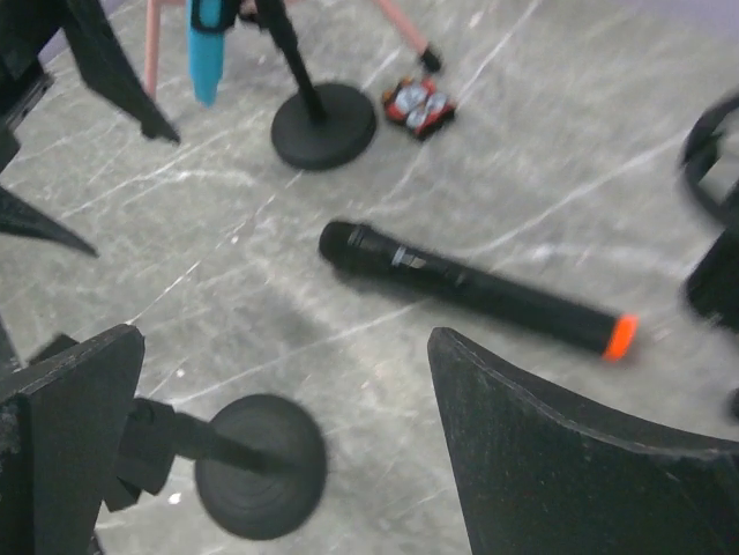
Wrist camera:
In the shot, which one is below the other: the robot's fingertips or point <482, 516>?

point <482, 516>

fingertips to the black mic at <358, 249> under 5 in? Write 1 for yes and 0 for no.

0

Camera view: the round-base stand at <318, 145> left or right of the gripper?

right

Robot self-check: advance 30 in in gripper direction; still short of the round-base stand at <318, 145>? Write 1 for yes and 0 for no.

0

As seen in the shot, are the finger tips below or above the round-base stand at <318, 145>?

below

